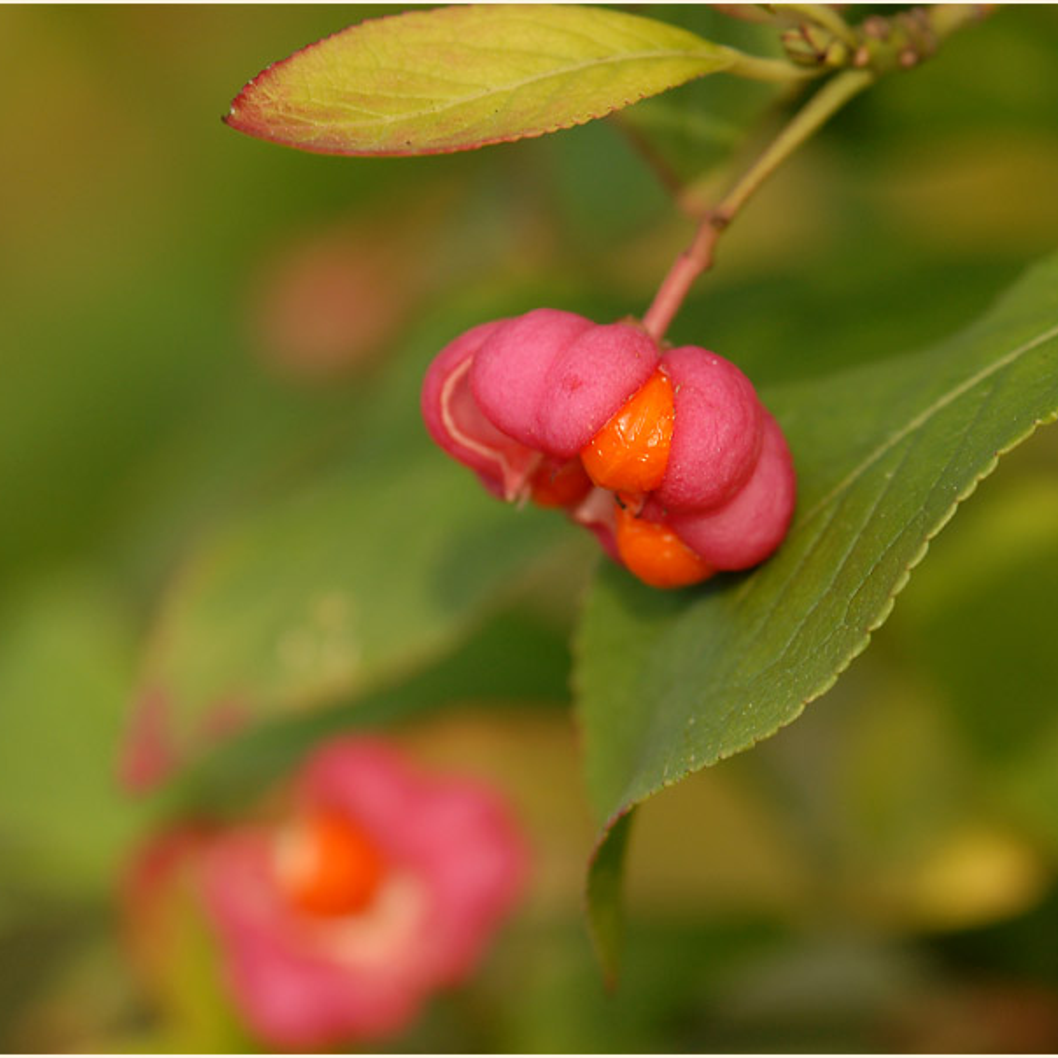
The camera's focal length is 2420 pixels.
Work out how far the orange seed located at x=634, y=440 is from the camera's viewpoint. 9.2 centimetres.
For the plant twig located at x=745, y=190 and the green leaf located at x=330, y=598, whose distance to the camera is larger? The green leaf.
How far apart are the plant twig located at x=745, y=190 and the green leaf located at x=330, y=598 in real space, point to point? 4.7 centimetres.
